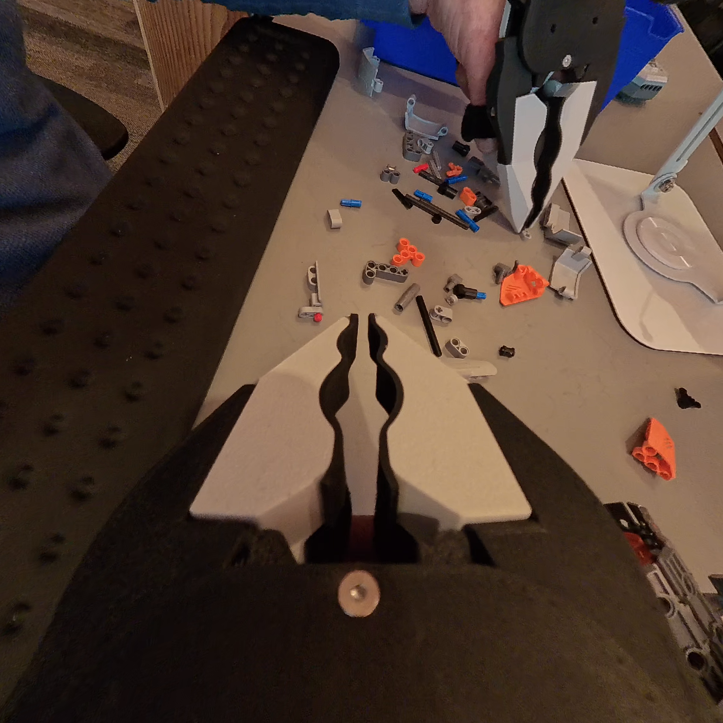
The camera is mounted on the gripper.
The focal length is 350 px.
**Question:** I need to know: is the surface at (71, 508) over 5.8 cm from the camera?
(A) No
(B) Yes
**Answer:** B

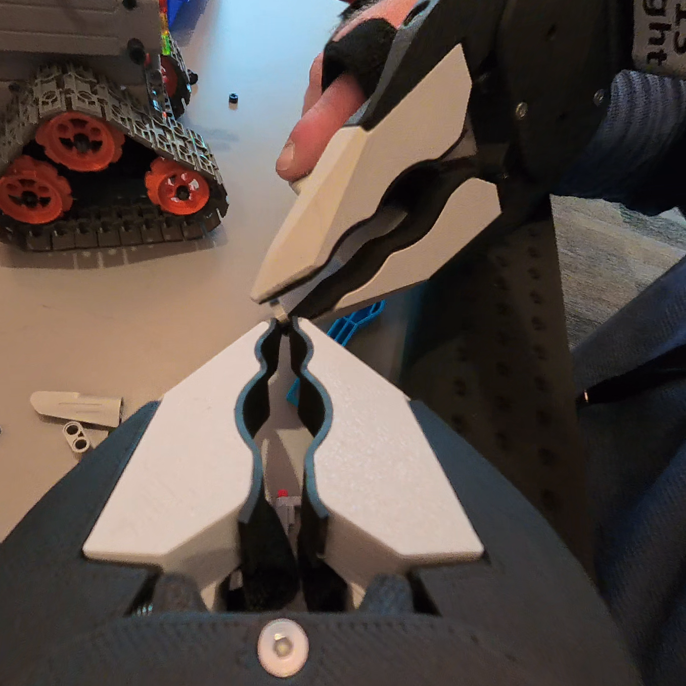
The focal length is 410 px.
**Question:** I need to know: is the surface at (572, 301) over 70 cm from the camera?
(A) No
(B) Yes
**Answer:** B

